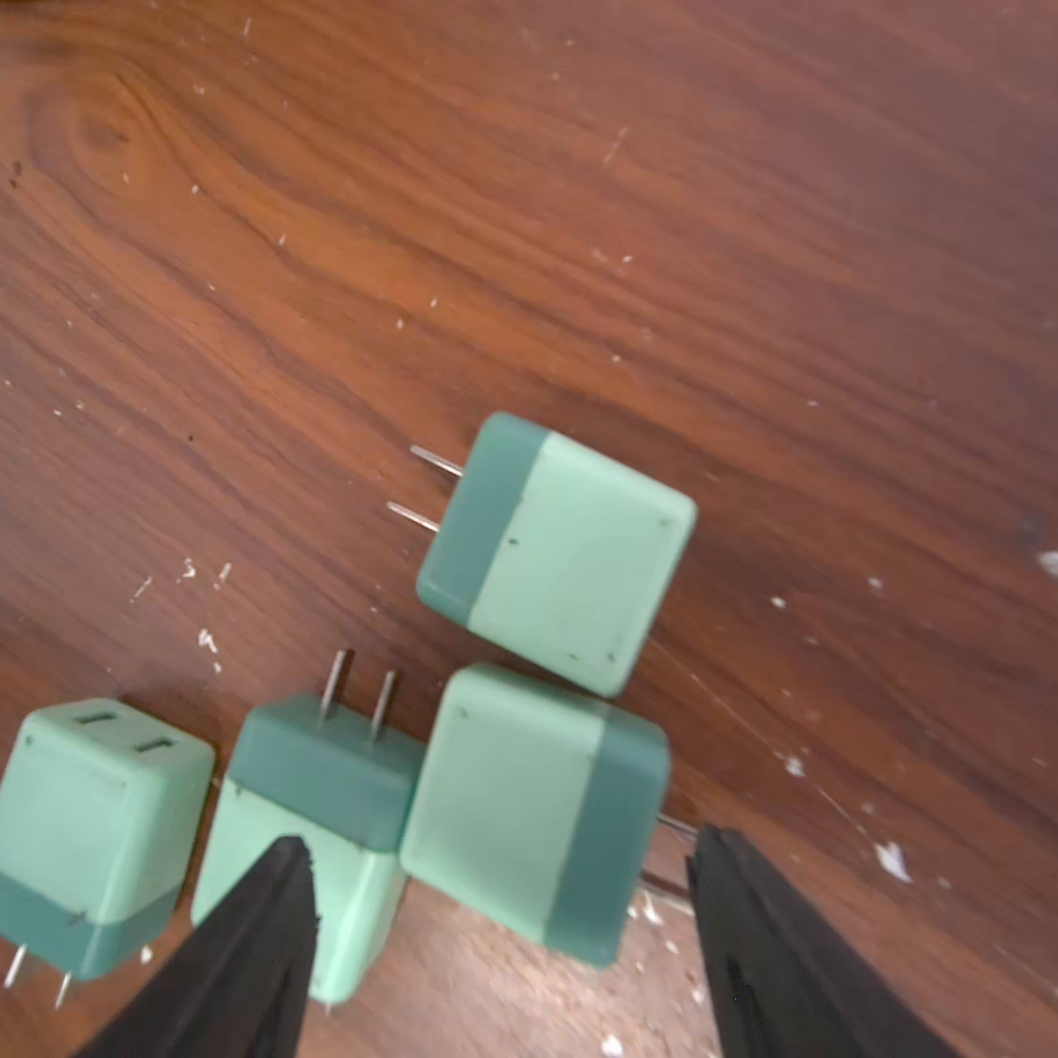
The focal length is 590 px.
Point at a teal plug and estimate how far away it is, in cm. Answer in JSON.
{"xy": [85, 846], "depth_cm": 13.5}
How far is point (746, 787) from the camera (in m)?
0.136
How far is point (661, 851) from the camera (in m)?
0.138
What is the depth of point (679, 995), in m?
0.133
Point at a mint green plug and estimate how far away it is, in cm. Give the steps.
Location: (543, 780)
Edges: (420, 778), (647, 847)
Apparent span = √((647 − 420)² + (847 − 778)²) = 237 px
Physical span ≈ 4.7 cm
Distance = focal length × physical span / apparent span = 590 × 4.7 / 237 = 11.7 cm
